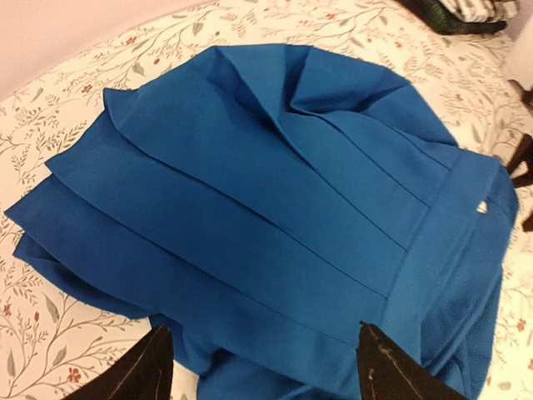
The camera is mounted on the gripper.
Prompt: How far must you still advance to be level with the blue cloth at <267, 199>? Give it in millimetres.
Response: 123 millimetres

